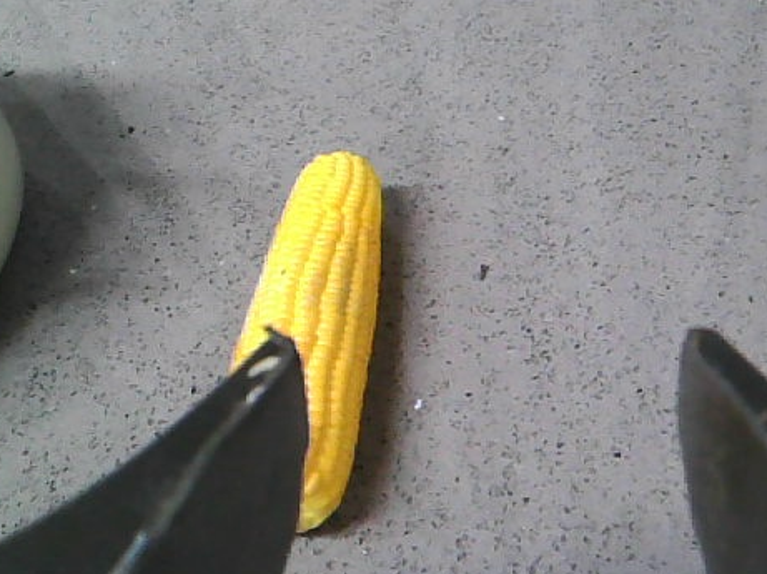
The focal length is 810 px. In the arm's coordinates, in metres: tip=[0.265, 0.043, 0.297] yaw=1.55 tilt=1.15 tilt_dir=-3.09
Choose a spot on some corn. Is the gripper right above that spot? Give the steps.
Corn: pixel (328, 268)
Going straight down, the gripper lands: below the picture
Gap right in the picture ~ -0.081 m
Gap up in the picture ~ 0.135 m
Picture right, in the arm's axes = (cos(yaw), sin(yaw)) = (cos(1.55), sin(1.55)) = (0.021, 1.000)
Picture up, in the arm's axes = (-sin(yaw), cos(yaw)) = (-1.000, 0.021)
Move = gap right * picture right + gap up * picture up = -0.081 * (0.021, 1.000) + 0.135 * (-1.000, 0.021) = (-0.137, -0.078) m
New position = tip + move = (0.265, 0.043) + (-0.137, -0.078) = (0.128, -0.035) m
Distance to move = sqrt((-0.137)**2 + (-0.078)**2) = 0.158 m
Lined up (within 0.02 m)? 0.158 >= 0.02, so no
